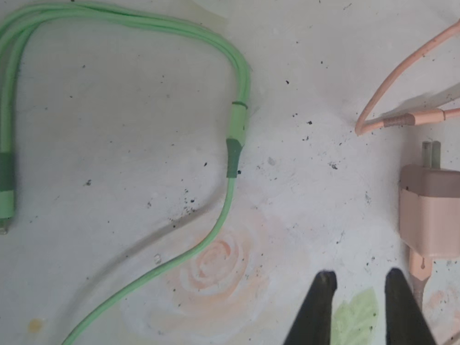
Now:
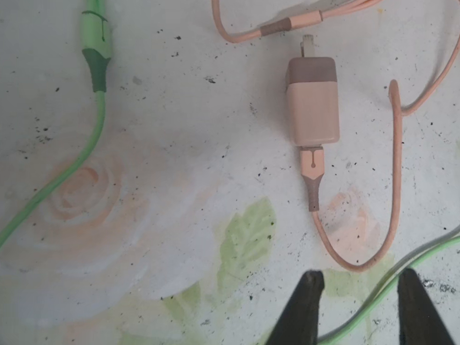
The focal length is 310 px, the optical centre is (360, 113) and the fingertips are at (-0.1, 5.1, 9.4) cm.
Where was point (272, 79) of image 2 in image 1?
[387, 169]
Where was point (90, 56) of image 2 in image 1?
[231, 144]
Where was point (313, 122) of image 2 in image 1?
[440, 238]
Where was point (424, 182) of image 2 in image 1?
out of view
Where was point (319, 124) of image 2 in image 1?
[445, 240]
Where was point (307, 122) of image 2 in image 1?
[435, 237]
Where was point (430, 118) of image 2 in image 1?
out of view
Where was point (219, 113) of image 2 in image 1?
[338, 199]
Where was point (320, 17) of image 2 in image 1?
[443, 117]
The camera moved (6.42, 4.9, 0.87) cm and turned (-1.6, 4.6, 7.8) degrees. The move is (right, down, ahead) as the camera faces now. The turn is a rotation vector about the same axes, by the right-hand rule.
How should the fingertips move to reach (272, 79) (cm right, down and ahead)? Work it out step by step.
In image 1: (387, 169)
Lens distortion: small
With the camera's turn undone = (387, 169) rotated by (1.6, -4.6, -7.8) degrees = (369, 157)
Shift in x = 369 - 272 = 97 px
Pixels from centre = 369 - 360 = 9 px
Depth = (focal length * move right - pixels from centre * move ahead) / shift = (310 * 6.42 - 9 * 0.87) / 97 = (1990.2 - 7.83) / 97 = 1982.37 / 97 = 20.4 cm
Right of the camera = (x - centre x) * depth / focal length = (272 - 360) * 20.4 / 310 = -5.8 cm
Down from the camera = (y - centre y) * depth / focal length = (79 - 113) * 20.4 / 310 = -2.2 cm
Offset = (right, down, depth) - fingertips = (-5.8, -2.2, 20.4) - (-0.1, 5.1, 9.4) = (-5.7, -7.3, 11.0) cm
Between the fingers? no
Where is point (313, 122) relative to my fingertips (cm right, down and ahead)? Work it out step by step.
In image 1: (440, 238)
Lens distortion: small
With the camera's turn undone = (440, 238) rotated by (1.6, -4.6, -7.8) degrees = (428, 216)
Shift in x = 428 - 313 = 115 px
Pixels from centre = 428 - 360 = 68 px
Depth = (focal length * move right - pixels from centre * move ahead) / shift = (310 * 6.42 - 68 * 0.87) / 115 = (1990.2 - 59.16) / 115 = 1931.04 / 115 = 16.8 cm
Right of the camera = (x - centre x) * depth / focal length = (313 - 360) * 16.8 / 310 = -2.5 cm
Down from the camera = (y - centre y) * depth / focal length = (122 - 113) * 16.8 / 310 = 0.5 cm
Offset = (right, down, depth) - fingertips = (-2.5, 0.5, 16.8) - (-0.1, 5.1, 9.4) = (-2.4, -4.6, 7.4) cm
Between the fingers? no
